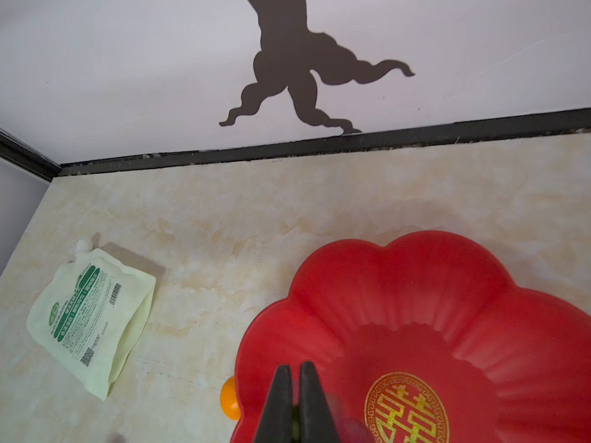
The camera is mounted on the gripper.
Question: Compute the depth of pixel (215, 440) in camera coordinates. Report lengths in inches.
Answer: 10.1in

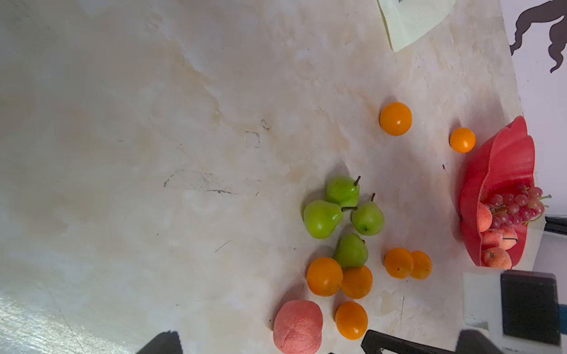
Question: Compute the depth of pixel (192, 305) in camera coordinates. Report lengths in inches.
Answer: 8.8in

